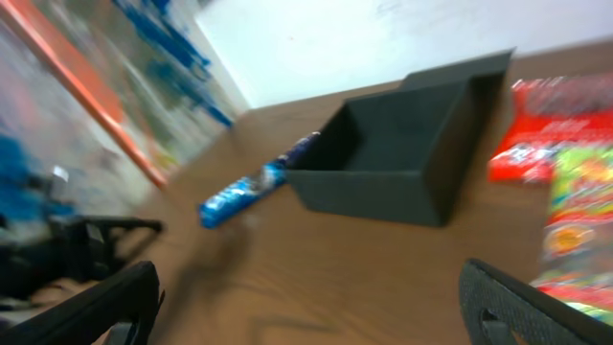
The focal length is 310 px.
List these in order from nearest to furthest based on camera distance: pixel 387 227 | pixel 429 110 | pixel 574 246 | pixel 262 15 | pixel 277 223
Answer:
pixel 574 246 < pixel 387 227 < pixel 429 110 < pixel 277 223 < pixel 262 15

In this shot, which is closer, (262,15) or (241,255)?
(241,255)

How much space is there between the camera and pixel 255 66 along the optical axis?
1.003 metres

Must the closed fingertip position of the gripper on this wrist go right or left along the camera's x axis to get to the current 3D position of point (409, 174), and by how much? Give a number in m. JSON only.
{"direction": "right", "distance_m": 0.099}

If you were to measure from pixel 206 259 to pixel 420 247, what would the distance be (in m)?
0.336

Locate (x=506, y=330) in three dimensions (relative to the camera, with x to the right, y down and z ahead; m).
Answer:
(0.053, 0.041, 0.080)

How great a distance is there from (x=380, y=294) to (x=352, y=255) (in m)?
0.063

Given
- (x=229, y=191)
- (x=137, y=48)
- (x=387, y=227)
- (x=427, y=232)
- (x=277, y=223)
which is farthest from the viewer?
(x=137, y=48)

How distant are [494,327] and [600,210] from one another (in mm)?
244

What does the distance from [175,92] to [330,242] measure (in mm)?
851

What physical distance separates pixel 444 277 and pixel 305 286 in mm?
151

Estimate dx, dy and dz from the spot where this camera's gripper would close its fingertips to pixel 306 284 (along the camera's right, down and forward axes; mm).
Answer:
(3, 95, 262)

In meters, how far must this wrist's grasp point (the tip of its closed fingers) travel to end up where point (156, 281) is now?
0.045

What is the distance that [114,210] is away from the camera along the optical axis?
35.86 inches

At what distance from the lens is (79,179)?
860 mm

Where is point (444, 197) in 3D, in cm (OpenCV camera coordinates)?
(14.8, 2.8, 32.5)

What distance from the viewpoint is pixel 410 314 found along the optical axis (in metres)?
0.272

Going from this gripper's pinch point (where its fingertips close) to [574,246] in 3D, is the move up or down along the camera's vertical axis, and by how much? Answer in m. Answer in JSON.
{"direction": "down", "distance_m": 0.023}

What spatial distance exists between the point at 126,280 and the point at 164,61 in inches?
42.10

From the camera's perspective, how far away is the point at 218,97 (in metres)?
1.109

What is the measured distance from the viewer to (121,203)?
0.921 meters

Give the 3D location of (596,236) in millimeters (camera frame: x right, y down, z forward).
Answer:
(218, 49, 230)

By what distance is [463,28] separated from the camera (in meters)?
0.570

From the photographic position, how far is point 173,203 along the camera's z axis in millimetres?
765

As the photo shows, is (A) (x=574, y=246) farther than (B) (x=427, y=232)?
No

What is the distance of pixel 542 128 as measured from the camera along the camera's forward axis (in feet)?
1.066

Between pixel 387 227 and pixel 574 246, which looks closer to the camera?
pixel 574 246
